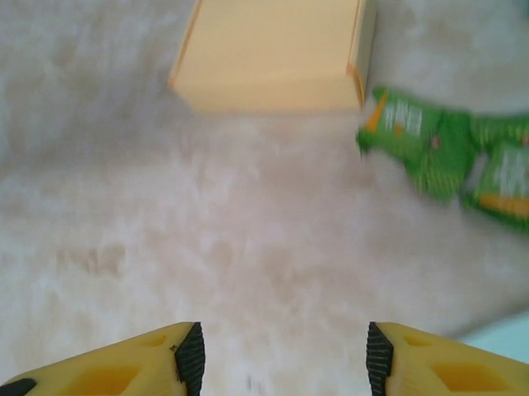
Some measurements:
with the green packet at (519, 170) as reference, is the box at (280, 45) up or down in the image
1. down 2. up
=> 2. up
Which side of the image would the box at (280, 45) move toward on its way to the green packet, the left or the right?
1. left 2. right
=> 2. right
